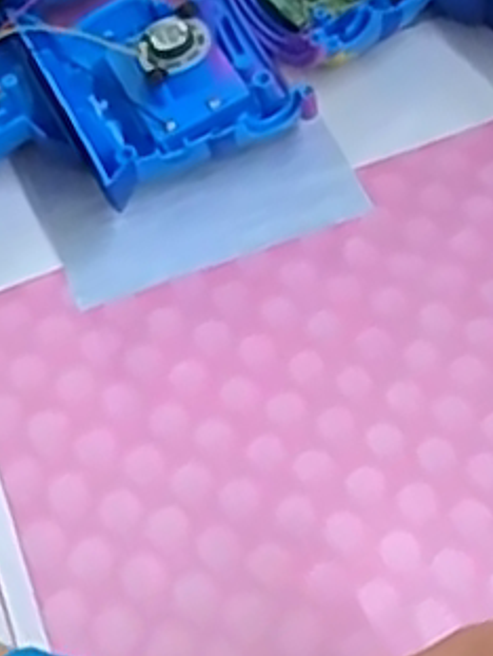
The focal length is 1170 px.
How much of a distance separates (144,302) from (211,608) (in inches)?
4.19

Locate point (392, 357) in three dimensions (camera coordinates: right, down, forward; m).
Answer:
(0.048, 0.009, 0.383)

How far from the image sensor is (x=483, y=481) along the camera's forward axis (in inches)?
14.17

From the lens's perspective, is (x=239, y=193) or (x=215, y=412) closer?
(x=215, y=412)

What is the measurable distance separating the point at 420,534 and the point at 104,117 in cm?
19.5

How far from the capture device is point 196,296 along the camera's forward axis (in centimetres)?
39.8

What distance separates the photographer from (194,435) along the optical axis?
369mm

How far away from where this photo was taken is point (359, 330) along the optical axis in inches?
15.33

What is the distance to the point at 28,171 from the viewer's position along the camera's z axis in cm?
42.8

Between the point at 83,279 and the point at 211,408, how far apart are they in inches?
2.65

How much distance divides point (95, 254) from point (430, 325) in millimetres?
117

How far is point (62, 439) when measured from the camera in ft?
1.211

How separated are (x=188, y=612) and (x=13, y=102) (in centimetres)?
18.1

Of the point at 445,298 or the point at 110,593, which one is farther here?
the point at 445,298

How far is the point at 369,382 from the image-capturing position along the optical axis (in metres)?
0.379

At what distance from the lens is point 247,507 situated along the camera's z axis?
35.6cm

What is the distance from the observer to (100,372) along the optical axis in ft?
1.258

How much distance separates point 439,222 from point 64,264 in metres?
0.132

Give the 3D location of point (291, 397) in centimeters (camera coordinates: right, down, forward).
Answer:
(1.4, 2.2, 37.5)

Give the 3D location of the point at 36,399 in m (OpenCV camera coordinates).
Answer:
(-0.066, 0.022, 0.378)
